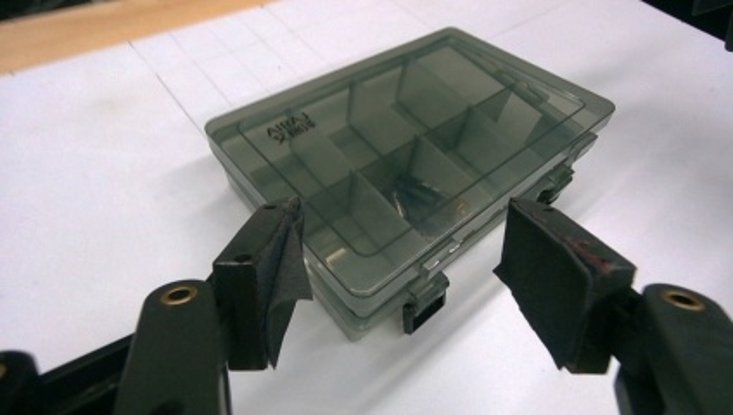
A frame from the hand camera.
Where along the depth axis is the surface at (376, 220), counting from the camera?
about 17.8 cm
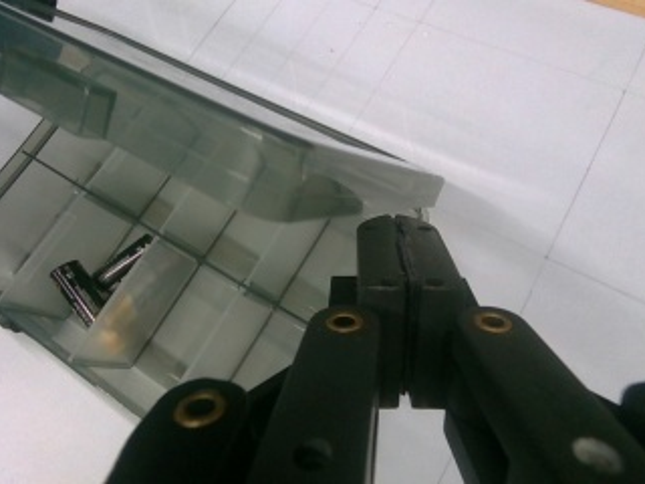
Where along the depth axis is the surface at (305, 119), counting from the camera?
about 25.0 cm
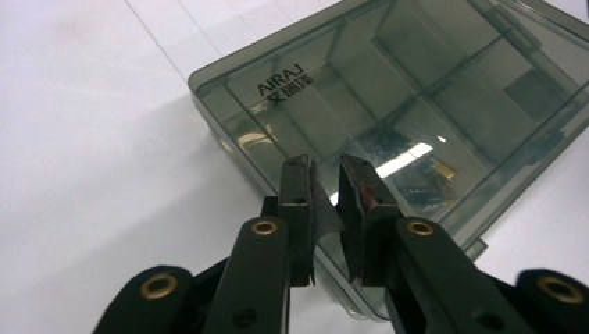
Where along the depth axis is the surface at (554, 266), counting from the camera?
about 18.7 cm
